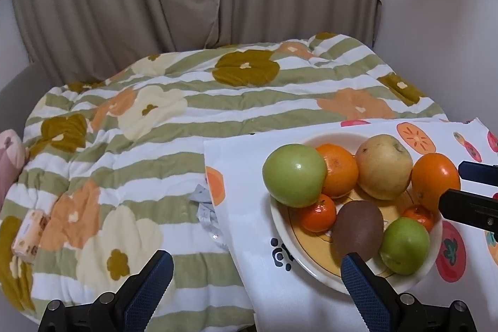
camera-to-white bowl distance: 19.5 cm
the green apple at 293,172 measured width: 5.1 cm
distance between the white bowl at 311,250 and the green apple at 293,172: 8.0 cm
